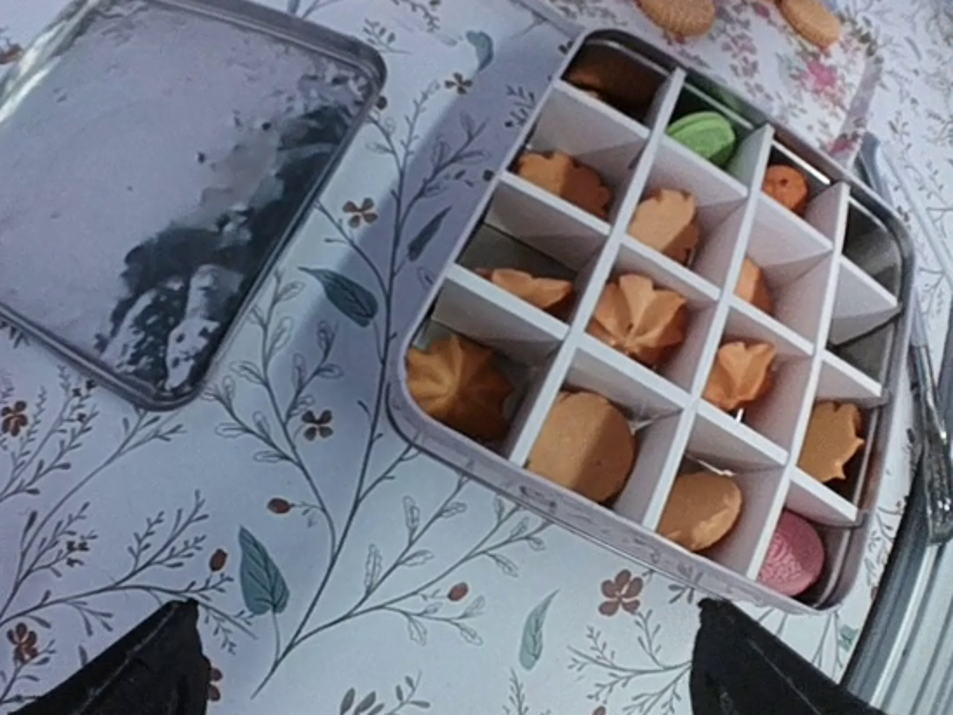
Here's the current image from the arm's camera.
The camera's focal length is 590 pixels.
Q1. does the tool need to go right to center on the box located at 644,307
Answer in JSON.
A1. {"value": true}

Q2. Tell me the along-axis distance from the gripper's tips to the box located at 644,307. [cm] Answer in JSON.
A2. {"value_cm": 12.4}

